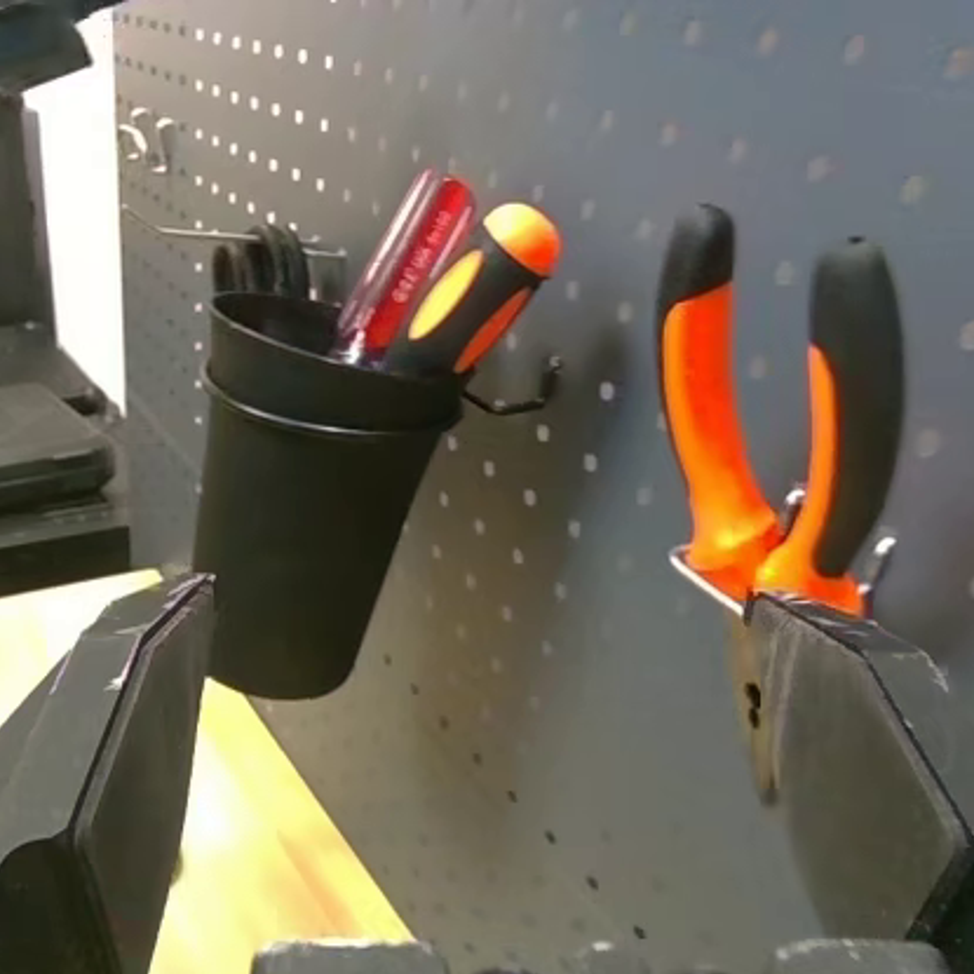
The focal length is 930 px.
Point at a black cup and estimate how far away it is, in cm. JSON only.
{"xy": [320, 444], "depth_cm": 26.5}
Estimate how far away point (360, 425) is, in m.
0.263
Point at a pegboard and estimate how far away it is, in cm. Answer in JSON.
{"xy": [529, 761], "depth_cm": 35.9}
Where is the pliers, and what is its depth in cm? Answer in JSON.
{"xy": [742, 552], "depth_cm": 21.5}
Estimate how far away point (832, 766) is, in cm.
10.1
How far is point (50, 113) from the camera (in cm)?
133.0
